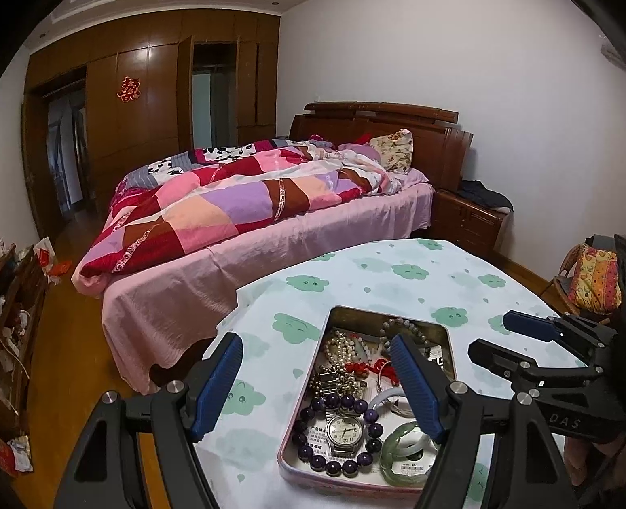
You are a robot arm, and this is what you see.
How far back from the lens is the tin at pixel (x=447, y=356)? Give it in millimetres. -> approximately 232 millimetres
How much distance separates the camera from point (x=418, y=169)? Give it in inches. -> approximately 66.4 inches
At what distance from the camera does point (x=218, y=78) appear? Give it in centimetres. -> approximately 281.2 centimetres
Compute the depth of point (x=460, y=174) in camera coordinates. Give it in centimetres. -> approximately 149.0 centimetres
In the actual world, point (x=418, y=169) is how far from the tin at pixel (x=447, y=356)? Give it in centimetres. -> approximately 176.0 centimetres
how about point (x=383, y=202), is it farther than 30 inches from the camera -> yes
